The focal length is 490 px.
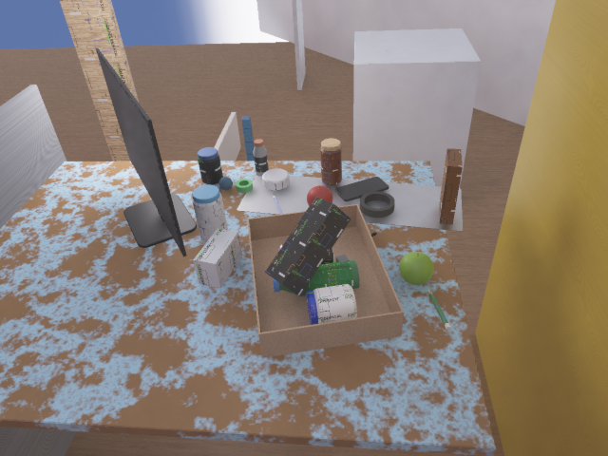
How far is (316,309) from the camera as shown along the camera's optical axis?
1025 mm

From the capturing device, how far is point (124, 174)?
166.0 centimetres

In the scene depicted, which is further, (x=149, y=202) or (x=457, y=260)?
(x=457, y=260)

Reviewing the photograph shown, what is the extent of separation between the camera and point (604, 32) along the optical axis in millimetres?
1049

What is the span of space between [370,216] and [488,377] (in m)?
0.970

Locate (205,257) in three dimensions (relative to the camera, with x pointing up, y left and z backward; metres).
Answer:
(-0.071, 0.235, -1.161)

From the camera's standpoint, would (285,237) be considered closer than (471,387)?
No

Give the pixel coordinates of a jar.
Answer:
(331, 161)

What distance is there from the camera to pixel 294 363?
3.293ft

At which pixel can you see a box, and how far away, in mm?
(450, 185), 1269 mm

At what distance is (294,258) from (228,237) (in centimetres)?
24.7

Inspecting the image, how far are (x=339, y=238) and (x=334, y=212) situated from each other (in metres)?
0.270

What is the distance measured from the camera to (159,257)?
1297mm

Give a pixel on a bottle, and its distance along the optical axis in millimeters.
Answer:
(260, 158), 1557 millimeters

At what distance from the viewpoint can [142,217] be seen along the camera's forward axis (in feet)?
4.707

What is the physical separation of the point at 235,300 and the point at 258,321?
0.565ft

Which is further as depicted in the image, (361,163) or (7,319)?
(361,163)

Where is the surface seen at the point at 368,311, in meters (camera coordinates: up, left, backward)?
(-0.188, -0.145, -1.103)

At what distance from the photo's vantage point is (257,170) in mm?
1589

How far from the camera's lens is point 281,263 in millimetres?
1061
